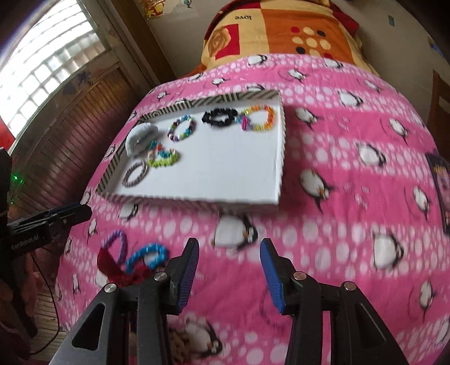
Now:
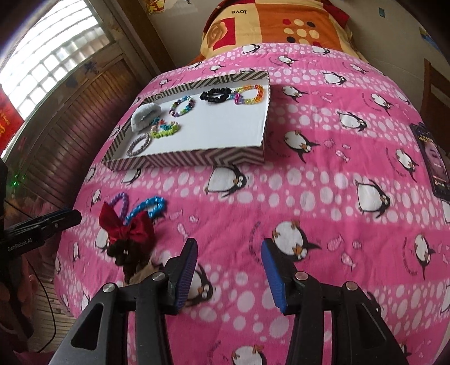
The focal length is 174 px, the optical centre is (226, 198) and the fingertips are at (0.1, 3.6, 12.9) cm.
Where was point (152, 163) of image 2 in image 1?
[150, 202]
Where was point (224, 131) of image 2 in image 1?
[231, 169]
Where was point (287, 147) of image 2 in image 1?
[303, 192]
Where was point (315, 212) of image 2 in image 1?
[330, 272]
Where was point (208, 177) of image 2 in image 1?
[214, 227]
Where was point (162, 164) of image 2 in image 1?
[162, 204]
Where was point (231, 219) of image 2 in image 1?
[240, 278]
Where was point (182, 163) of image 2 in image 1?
[184, 206]
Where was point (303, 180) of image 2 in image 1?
[319, 235]
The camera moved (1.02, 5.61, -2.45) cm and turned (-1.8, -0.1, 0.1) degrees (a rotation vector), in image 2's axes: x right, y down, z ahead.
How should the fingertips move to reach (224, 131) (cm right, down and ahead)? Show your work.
Same point in image 1: (231, 169)
Lens distortion: too large to triangulate
Estimated depth: about 26.4 cm
Right of the camera: about -0.3 cm
Down from the camera: about -10.8 cm
Offset = (right, down, depth) - fingertips = (-0.3, -10.8, 26.4) - (0.1, 3.6, 12.9) = (-0.4, -14.4, 13.5) cm
Between the fingers? no
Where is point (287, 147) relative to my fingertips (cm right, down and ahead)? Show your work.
Same point in image 1: (303, 192)
Lens distortion: too large to triangulate
Estimated depth: about 21.9 cm
Right of the camera: about 8.3 cm
Down from the camera: about -7.0 cm
Offset = (right, down, depth) - fingertips = (8.3, -7.0, 21.9) - (0.1, 3.6, 12.9) = (8.2, -10.6, 9.0) cm
Between the fingers? no
